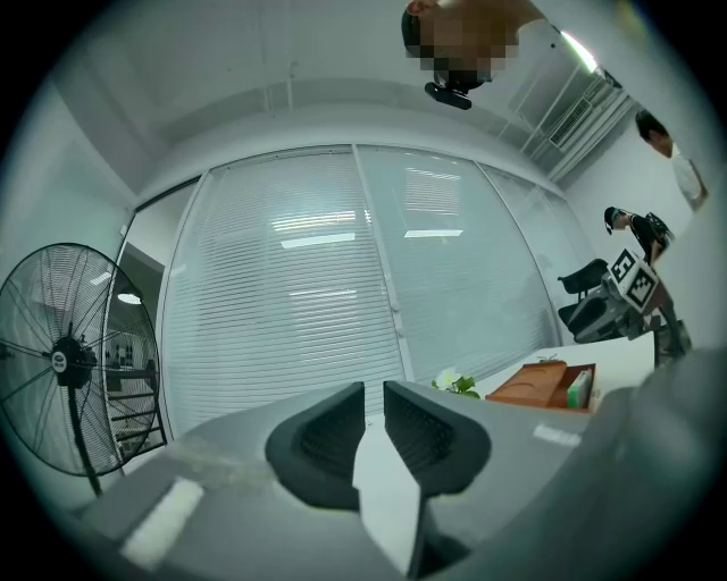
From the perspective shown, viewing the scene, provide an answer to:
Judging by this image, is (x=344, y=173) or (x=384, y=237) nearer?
(x=384, y=237)

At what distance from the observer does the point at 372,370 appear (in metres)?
0.58

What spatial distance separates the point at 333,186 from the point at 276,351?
85.1cm

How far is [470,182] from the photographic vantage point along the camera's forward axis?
102.6cm

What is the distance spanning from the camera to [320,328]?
2.011 feet

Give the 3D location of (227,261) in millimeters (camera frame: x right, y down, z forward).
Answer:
(-628, -139, 657)

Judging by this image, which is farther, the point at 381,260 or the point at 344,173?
the point at 344,173

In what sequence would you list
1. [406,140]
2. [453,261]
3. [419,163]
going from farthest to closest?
[406,140]
[419,163]
[453,261]

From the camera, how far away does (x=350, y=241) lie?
0.74m

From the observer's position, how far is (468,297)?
0.72m

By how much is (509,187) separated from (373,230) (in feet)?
4.97

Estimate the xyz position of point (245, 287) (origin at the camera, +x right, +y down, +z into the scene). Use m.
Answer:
(-0.495, -0.017, 0.631)

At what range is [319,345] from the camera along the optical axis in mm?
594

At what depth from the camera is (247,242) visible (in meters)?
0.69

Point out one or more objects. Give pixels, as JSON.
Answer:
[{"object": "orange box", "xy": [543, 385]}]

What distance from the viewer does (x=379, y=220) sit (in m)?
0.79

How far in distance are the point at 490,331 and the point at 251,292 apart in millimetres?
1063

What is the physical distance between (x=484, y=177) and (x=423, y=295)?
1281 mm
